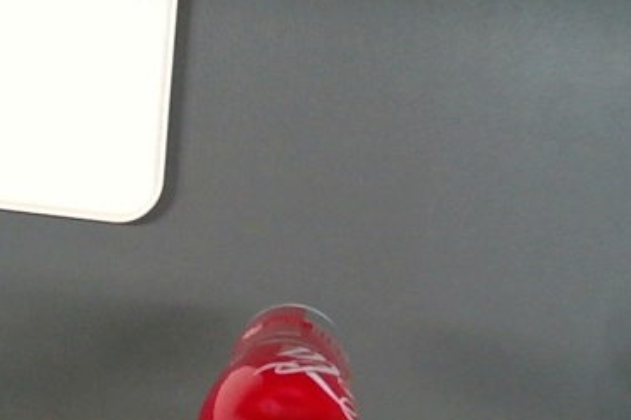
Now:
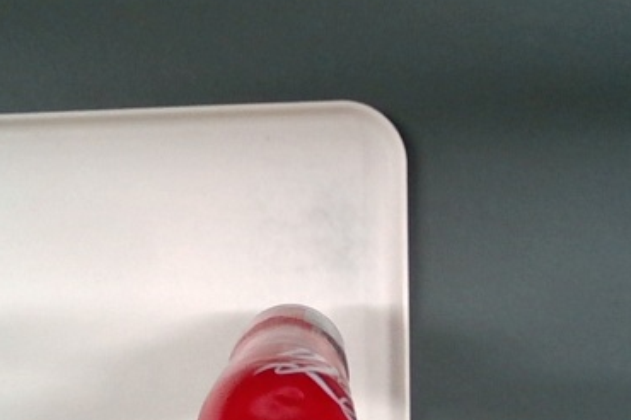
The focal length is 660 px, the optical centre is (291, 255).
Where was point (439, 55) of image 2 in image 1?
out of view
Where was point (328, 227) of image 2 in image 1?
out of view
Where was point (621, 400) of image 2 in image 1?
[336, 113]
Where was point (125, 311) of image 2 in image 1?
out of view
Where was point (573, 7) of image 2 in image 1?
out of view
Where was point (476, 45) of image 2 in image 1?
out of view
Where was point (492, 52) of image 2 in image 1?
out of view
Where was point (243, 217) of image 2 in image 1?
out of view
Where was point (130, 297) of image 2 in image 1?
out of view
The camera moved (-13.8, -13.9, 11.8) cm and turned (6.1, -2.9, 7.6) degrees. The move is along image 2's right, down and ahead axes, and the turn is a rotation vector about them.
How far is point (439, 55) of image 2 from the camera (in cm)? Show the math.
Same point in image 1: out of view, so can't triangulate
Estimated depth ≈ 35.7 cm
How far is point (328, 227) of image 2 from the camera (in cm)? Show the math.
Same point in image 1: out of view, so can't triangulate
Estimated depth ≈ 36.8 cm
